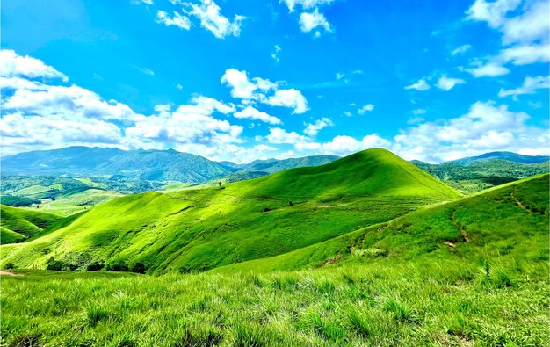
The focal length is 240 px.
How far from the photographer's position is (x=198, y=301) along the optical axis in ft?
17.0

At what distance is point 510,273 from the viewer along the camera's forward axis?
6.30m

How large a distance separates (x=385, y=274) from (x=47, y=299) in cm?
839

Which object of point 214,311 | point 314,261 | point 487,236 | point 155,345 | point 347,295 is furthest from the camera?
point 314,261

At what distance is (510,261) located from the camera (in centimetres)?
713

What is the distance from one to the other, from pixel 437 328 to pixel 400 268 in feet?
14.3

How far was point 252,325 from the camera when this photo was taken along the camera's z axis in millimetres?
3904

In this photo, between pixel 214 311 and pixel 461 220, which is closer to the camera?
pixel 214 311

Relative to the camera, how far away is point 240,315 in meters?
4.65

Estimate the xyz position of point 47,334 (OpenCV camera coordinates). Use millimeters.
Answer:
(-3710, 2627, 3908)

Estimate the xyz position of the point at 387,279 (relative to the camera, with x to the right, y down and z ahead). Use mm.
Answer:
(3134, 2951, 6641)

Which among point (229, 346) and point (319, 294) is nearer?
point (229, 346)

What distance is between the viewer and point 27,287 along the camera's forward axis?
19.4 ft

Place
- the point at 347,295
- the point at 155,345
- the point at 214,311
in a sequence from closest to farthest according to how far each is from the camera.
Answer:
the point at 155,345 → the point at 214,311 → the point at 347,295

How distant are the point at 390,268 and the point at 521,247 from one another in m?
16.6

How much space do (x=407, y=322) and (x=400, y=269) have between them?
397 centimetres

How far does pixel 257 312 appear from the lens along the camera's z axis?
4.90 metres

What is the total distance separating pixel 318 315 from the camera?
4.25 meters

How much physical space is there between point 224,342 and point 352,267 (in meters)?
6.17

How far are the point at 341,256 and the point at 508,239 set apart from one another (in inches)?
1048

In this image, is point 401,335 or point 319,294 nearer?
point 401,335

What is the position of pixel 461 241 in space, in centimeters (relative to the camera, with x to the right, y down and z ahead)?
(3117, 1129, 3994)

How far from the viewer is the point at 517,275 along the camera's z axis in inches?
248
